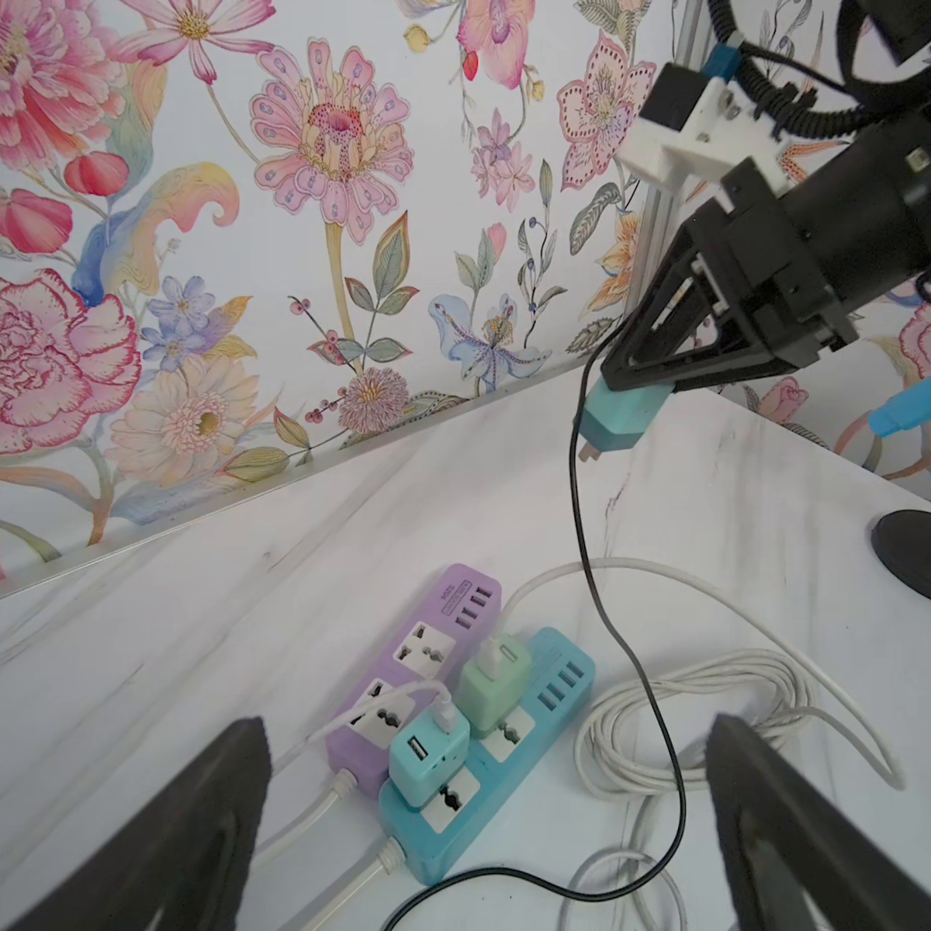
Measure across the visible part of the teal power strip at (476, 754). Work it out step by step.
True span ≈ 15.6 cm
Opposite edges: (402, 845), (570, 642)
Span in the image = sqrt((570 - 402)^2 + (845 - 642)^2) = 264 px
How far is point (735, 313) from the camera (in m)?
0.208
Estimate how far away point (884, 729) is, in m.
0.369
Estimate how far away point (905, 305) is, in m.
0.589
